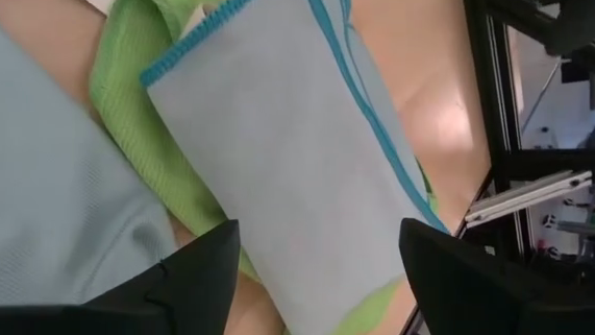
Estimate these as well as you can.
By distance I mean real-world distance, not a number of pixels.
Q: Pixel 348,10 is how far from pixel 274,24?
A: 54 mm
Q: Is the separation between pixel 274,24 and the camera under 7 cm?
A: no
